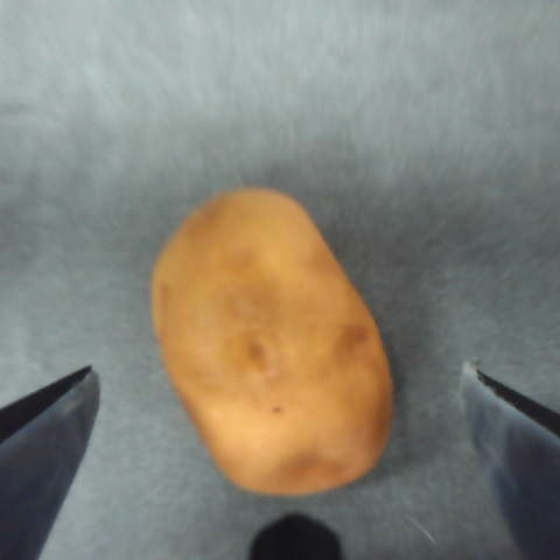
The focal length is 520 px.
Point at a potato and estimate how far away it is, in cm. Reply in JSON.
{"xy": [270, 344], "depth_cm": 13.3}
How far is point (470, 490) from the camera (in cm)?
17.5
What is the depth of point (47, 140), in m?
0.216
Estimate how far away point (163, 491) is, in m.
0.176
